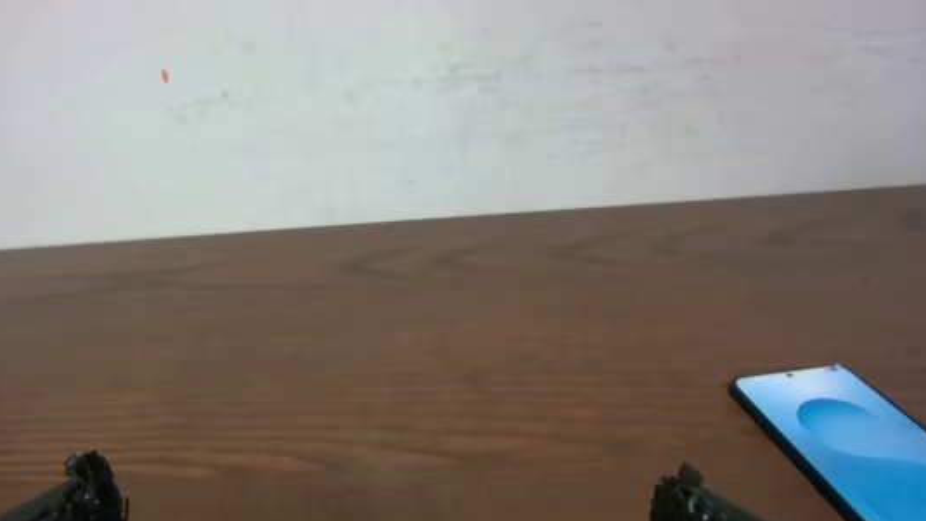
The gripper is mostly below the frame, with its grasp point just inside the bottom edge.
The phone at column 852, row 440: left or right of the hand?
right
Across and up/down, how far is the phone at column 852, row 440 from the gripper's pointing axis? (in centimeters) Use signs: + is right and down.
[25.5, 12.3]
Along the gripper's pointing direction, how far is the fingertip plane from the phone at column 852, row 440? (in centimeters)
17.1
